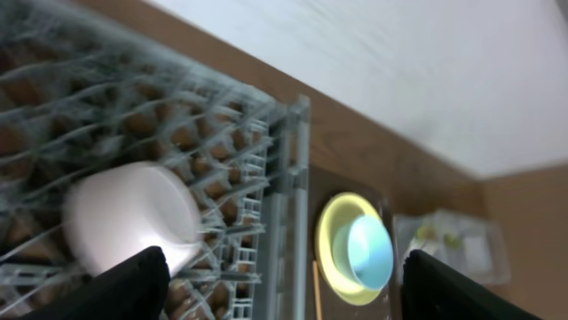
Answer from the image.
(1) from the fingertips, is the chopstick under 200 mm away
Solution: nope
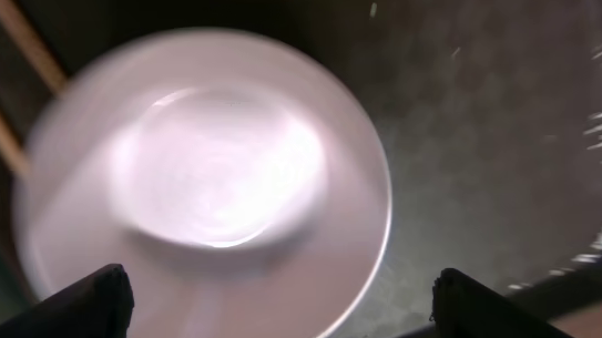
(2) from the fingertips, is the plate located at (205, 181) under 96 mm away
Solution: yep
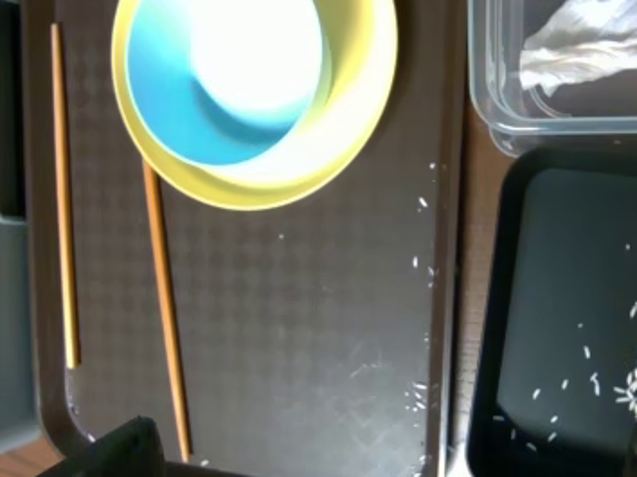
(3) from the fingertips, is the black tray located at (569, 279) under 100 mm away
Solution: nope
